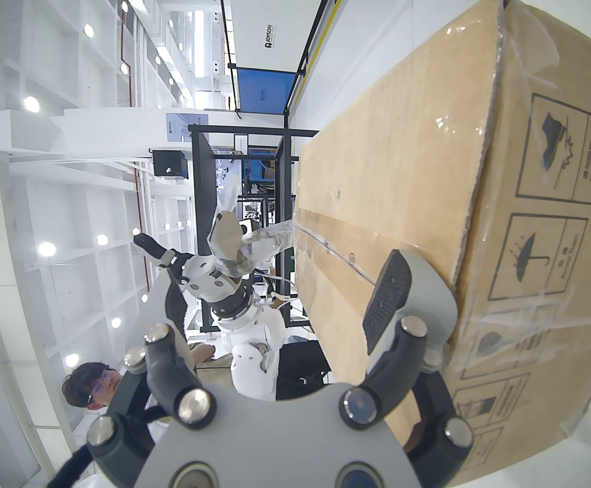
**Tell me the distance from the camera to the spot at pixel (489,69).**
6.3 cm

**Tell me the distance from the camera to the spot at pixel (346,288).**
17.9 cm

**Tell me the distance from the camera to the spot at pixel (505,287).**
8.0 cm

**Tell me the distance from the camera to the spot at pixel (503,158).**
6.6 cm

**Tell me the distance from the camera to the spot at pixel (90,152).**
290.5 cm

